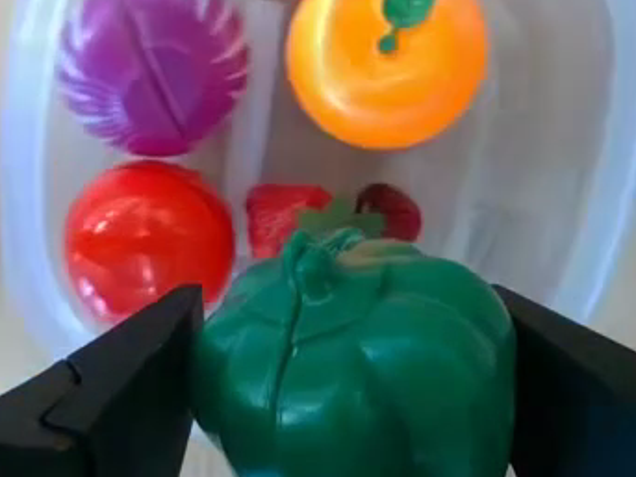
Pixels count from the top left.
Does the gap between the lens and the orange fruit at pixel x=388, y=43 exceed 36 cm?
No
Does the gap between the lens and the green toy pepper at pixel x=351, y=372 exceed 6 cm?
Yes
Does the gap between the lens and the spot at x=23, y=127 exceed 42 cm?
No
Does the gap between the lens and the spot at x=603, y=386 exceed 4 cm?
Yes
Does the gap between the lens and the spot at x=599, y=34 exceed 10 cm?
Yes
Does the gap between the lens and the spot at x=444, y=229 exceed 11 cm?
Yes
